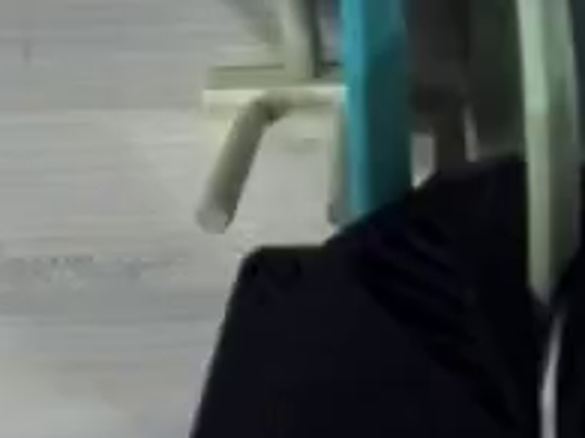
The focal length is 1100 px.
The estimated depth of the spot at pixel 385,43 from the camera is 200mm.
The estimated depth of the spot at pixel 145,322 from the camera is 346mm.
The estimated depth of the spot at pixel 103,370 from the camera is 356mm.
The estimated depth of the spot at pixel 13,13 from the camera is 303mm.
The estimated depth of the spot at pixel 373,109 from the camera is 199mm.
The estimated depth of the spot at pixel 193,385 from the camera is 355mm.
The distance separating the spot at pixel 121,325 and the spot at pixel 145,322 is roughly 7mm.
